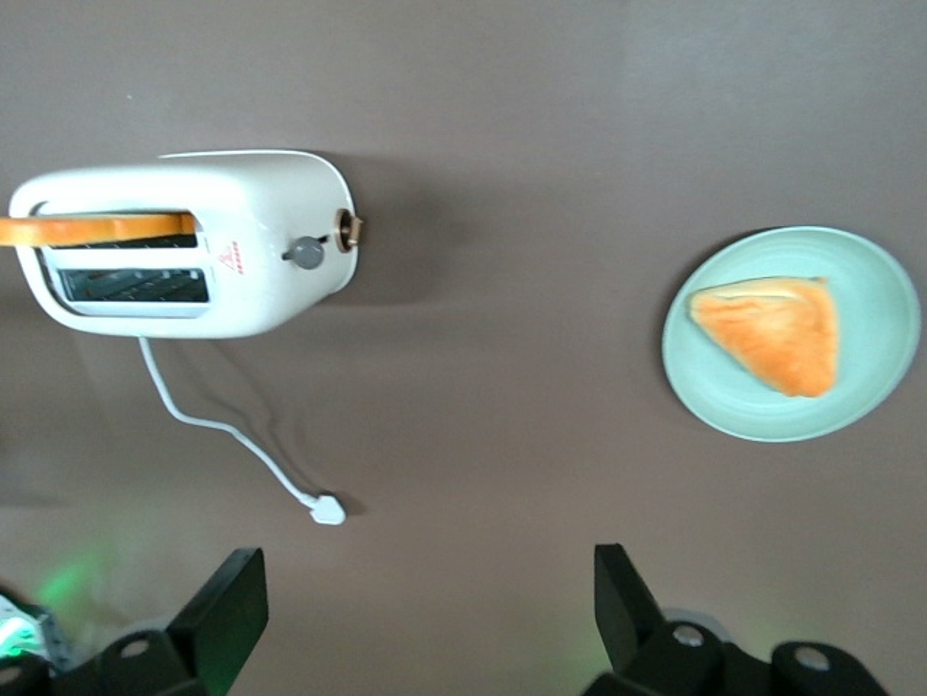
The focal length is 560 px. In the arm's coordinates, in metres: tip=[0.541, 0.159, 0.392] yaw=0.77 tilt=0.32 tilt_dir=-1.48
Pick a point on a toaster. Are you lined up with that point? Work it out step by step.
Toaster: pixel (271, 247)
Spot straight below the gripper: (547, 250)
Gap right in the image ≈ -0.184 m
Gap up in the image ≈ 0.032 m
Image right, in the arm's axes = (cos(yaw), sin(yaw)) = (cos(0.77), sin(0.77)) = (0.718, 0.696)
Image up, in the arm's axes = (-sin(yaw), cos(yaw)) = (-0.696, 0.718)
Move = gap right * image right + gap up * image up = -0.184 * (0.718, 0.696) + 0.032 * (-0.696, 0.718) = (-0.154, -0.105) m
Target = tip + move = (0.541, 0.159) + (-0.154, -0.105) = (0.387, 0.054) m
Length of the move = sqrt((-0.154)^2 + (-0.105)^2) = 0.186 m
Lined up (within 0.02 m)? 0.186 >= 0.02, so no
